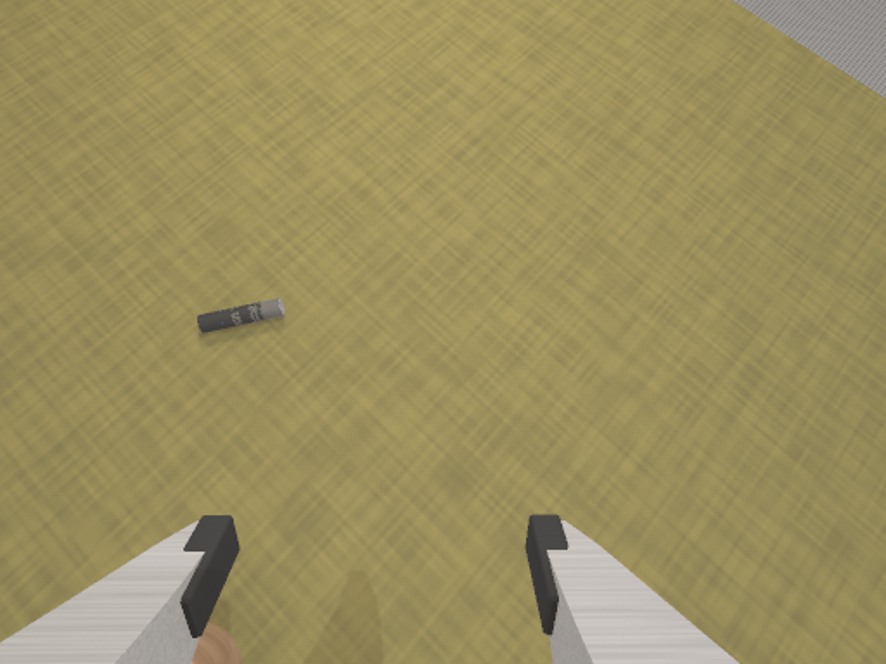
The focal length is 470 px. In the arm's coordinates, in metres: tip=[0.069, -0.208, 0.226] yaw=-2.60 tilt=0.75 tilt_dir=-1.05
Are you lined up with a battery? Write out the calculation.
Battery: pixel (241, 315)
Going straight down, the gripper lands at: (405, 500)
Offset right in the picture ≈ -0.091 m
Offset up in the picture ≈ 0.095 m
Picture right, in the arm's axes = (cos(yaw), sin(yaw)) = (cos(-2.60), sin(-2.60)) = (-0.857, -0.516)
Picture up, in the arm's axes = (-sin(yaw), cos(yaw)) = (0.516, -0.857)
Move = offset right * picture right + offset up * picture up = -0.091 * (-0.857, -0.516) + 0.095 * (0.516, -0.857) = (0.127, -0.034) m
Target = tip + move = (0.069, -0.208) + (0.127, -0.034) = (0.196, -0.242) m
Length of the move = sqrt(0.127^2 + (-0.034)^2) = 0.131 m
Lined up (within 0.02 m)? 0.131 >= 0.02, so no
